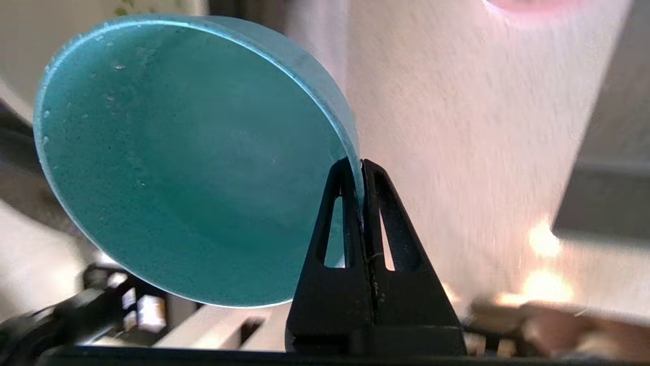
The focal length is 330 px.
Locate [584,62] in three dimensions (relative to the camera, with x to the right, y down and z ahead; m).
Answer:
(0.265, -0.125, 0.328)

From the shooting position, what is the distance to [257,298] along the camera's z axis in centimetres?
14.7

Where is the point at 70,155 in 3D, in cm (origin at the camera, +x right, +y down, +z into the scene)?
(-9.9, -1.1, 12.6)

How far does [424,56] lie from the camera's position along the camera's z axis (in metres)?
0.361

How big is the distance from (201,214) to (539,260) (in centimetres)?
41.5

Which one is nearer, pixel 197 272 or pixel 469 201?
pixel 197 272

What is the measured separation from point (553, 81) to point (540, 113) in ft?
0.113

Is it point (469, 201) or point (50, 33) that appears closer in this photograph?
point (50, 33)

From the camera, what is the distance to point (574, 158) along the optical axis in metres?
0.365

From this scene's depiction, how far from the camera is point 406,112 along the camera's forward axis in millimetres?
388

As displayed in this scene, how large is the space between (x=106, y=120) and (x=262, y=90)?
65 millimetres

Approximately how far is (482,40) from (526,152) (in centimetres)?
13.7

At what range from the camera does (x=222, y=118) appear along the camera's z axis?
156 mm

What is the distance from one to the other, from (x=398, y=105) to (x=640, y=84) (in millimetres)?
243

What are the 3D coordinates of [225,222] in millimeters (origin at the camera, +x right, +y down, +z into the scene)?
(-52, 20, 171)

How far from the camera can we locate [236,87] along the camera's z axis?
146 mm

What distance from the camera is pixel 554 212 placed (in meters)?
0.388

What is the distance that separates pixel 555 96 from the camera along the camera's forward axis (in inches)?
13.62

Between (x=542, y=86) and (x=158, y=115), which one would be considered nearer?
(x=158, y=115)

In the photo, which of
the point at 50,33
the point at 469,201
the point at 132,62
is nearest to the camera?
the point at 132,62

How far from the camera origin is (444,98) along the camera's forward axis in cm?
37.3

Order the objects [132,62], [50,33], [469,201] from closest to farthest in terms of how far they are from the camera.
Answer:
[132,62], [50,33], [469,201]

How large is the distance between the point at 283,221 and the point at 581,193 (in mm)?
384
